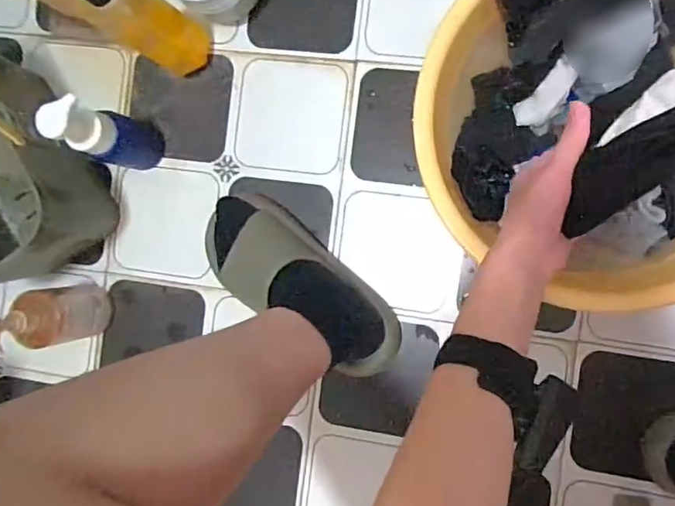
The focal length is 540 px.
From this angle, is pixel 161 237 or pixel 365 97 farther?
pixel 161 237

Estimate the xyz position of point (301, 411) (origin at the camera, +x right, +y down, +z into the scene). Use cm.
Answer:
(-4.0, 19.4, 67.0)

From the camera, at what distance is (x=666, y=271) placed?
18.27 inches

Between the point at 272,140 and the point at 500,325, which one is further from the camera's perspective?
the point at 272,140

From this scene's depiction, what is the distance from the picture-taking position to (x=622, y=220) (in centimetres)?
51.6

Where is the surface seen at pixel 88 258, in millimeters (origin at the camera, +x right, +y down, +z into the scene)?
(-321, 6, 744)

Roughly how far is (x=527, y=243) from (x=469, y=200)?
0.15 meters

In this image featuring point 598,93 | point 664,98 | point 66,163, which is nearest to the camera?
point 664,98

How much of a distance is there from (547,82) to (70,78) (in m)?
0.60

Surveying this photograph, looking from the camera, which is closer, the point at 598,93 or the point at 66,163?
the point at 598,93

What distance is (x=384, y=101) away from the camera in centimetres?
65.2

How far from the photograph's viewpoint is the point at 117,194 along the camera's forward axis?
0.73 metres

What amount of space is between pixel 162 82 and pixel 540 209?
0.52m

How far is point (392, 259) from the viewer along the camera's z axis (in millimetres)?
669

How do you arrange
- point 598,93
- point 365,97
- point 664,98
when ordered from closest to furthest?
point 664,98, point 598,93, point 365,97

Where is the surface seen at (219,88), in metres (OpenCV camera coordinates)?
(-0.148, -0.212, 0.706)

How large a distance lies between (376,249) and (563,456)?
1.069ft

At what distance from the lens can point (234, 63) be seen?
68.5cm

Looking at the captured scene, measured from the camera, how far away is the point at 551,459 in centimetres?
59.7

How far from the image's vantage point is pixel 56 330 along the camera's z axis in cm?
65.8

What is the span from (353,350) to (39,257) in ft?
1.25

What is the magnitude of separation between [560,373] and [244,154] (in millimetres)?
463

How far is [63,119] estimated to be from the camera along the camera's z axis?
0.57m
